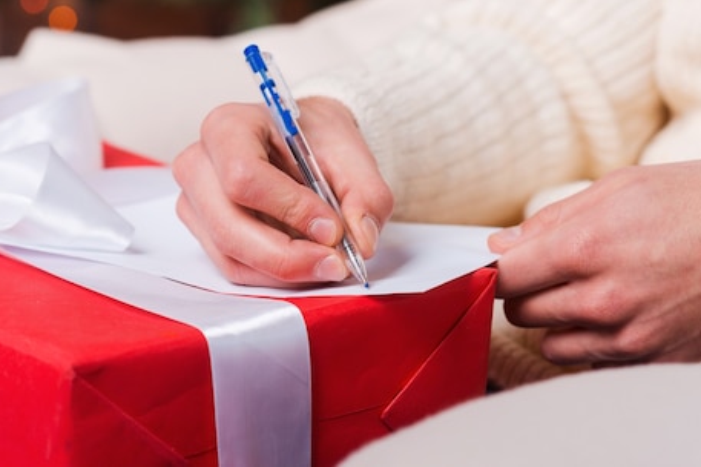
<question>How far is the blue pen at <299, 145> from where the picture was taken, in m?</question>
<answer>1.034m</answer>
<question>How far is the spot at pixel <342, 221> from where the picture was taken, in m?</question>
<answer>0.998m</answer>
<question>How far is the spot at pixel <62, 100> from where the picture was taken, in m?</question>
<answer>1.185m</answer>
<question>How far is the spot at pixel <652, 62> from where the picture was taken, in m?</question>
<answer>1.287m</answer>
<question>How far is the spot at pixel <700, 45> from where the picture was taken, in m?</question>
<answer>1.219m</answer>
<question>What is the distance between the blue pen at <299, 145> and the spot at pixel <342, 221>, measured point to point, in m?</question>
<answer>0.057m</answer>
